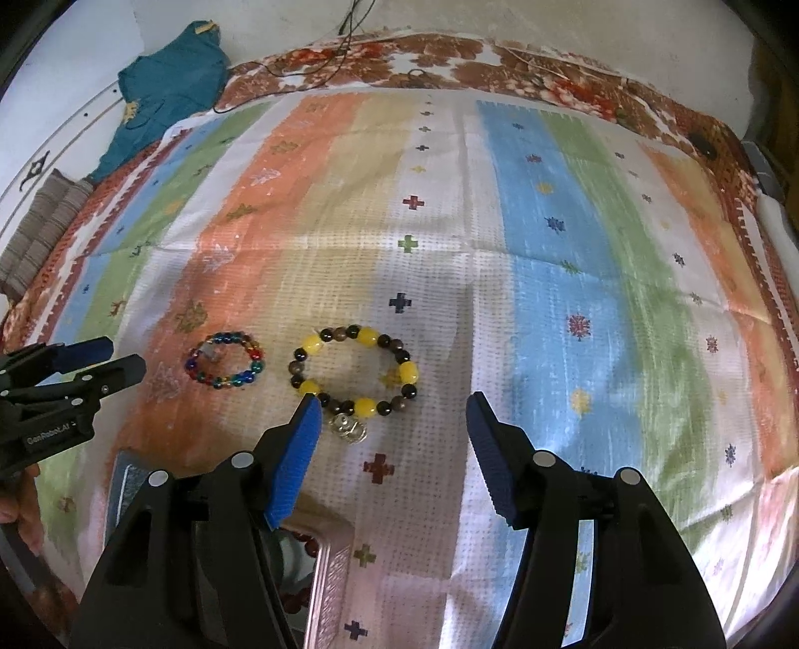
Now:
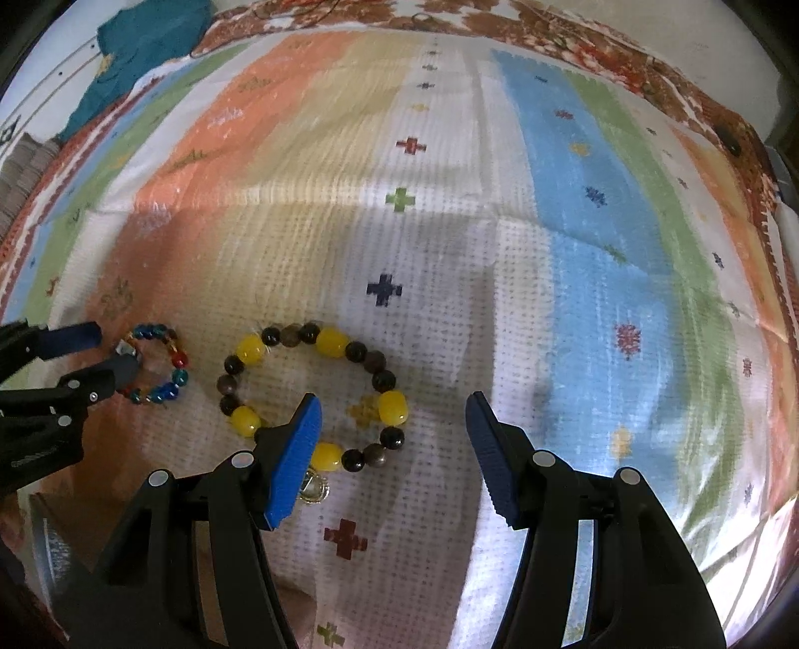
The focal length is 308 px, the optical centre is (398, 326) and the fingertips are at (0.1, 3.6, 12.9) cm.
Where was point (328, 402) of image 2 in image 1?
[366, 375]
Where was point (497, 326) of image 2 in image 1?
[475, 321]
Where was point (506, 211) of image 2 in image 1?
[481, 246]
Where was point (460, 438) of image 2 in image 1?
[454, 391]
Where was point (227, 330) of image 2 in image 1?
[293, 334]
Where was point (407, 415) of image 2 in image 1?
[418, 377]
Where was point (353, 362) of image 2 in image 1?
[382, 347]
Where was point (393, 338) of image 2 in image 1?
[407, 332]
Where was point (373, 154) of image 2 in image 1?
[387, 210]
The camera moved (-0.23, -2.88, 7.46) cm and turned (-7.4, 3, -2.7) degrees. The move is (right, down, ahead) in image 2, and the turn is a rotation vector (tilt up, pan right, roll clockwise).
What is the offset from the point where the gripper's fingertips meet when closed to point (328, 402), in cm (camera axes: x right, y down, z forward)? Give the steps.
In image 1: (366, 375)
Lens distortion: small
Without the rotation = (366, 375) rotated by (7.4, -3, 2.7) degrees = (349, 333)
Disparity in y = 333 − 402 = -69 px
Pixels from centre = 333 − 326 = 7 px
Depth = (focal length × move down − pixels from centre × move ahead) / disparity = (308 × (-2.88) − 7 × 7.46) / (-69) = (-887.04 − 52.22) / (-69) = -939.26 / (-69) = 13.6 cm
Right of the camera ≈ -3.2 cm
Down from the camera ≈ 3.5 cm
Offset = (right, down, depth) − fingertips = (-3.2, 3.5, 13.6) − (0.1, 3.6, 12.9) = (-3.3, -0.1, 0.7) cm
Between the fingers? maybe
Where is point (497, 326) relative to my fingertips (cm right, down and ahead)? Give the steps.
In image 1: (475, 321)
Lens distortion: small
Without the rotation = (475, 321) rotated by (7.4, -3, 2.7) degrees = (460, 284)
Disparity in y = 284 − 326 = -42 px
Pixels from centre = 284 − 326 = -42 px
Depth = (focal length × move down − pixels from centre × move ahead) / disparity = (308 × (-2.88) − (-42) × 7.46) / (-42) = (-887.04 − (-313.32)) / (-42) = -573.72 / (-42) = 13.7 cm
Right of the camera ≈ 4.6 cm
Down from the camera ≈ 0.0 cm
Offset = (right, down, depth) − fingertips = (4.6, 0.0, 13.7) − (0.1, 3.6, 12.9) = (4.5, -3.6, 0.8) cm
Between the fingers? no
